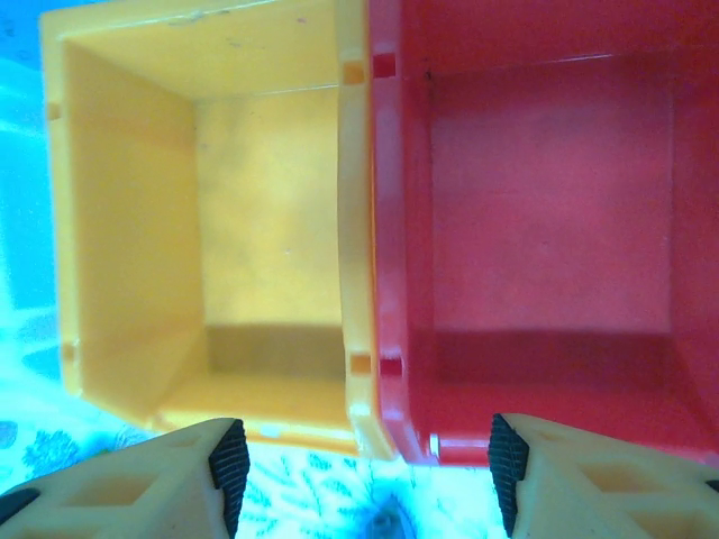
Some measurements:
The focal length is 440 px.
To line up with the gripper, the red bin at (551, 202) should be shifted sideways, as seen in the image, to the left.
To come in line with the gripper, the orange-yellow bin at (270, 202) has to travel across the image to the right.
